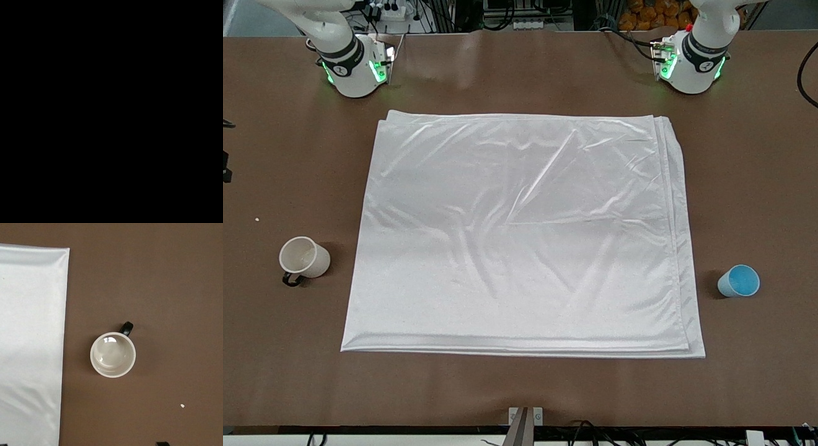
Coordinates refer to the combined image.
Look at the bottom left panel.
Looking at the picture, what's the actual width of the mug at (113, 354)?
4.3 inches
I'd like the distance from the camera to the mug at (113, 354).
23.8 inches
